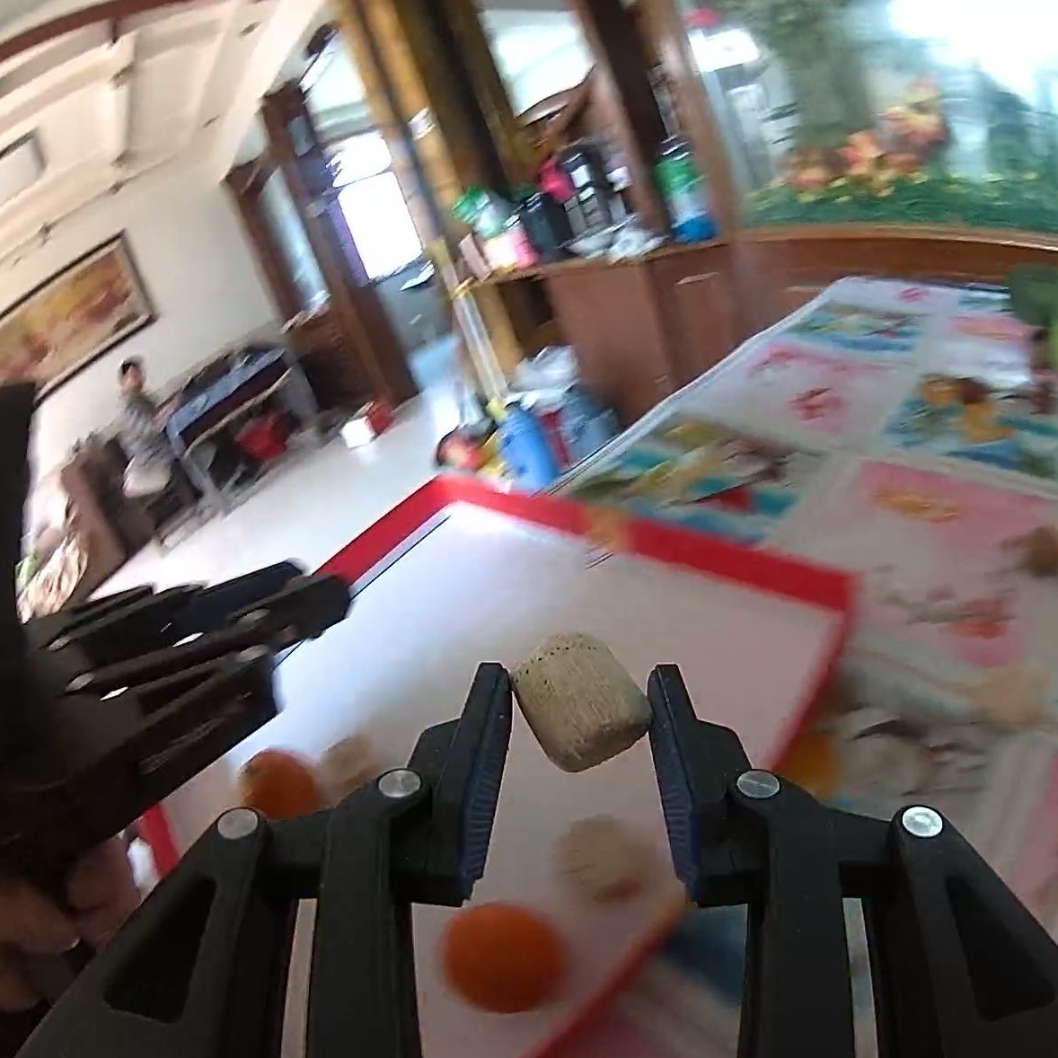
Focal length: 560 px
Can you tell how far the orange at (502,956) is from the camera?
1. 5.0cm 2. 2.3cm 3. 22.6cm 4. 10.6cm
4

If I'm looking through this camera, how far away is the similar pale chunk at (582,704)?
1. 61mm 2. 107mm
2

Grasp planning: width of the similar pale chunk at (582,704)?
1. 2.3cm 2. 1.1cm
1

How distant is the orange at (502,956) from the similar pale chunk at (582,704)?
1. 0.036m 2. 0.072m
2

